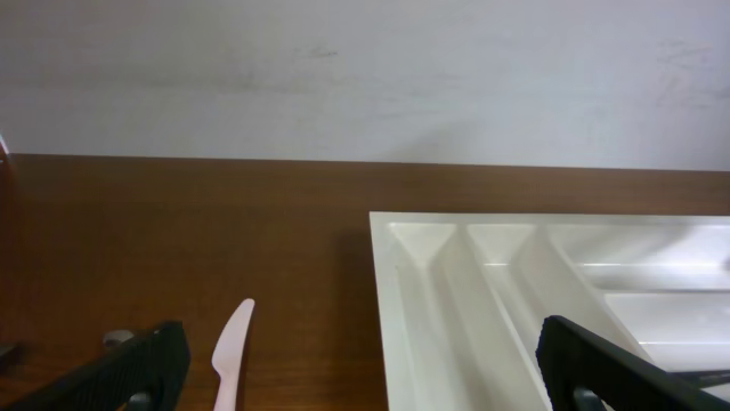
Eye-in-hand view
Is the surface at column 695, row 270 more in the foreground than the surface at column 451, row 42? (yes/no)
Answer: yes
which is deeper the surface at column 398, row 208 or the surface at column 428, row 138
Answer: the surface at column 428, row 138
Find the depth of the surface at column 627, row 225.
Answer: 38.8 centimetres
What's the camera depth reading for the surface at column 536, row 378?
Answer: 23.1 centimetres
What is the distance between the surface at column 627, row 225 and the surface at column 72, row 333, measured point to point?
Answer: 52.5 centimetres
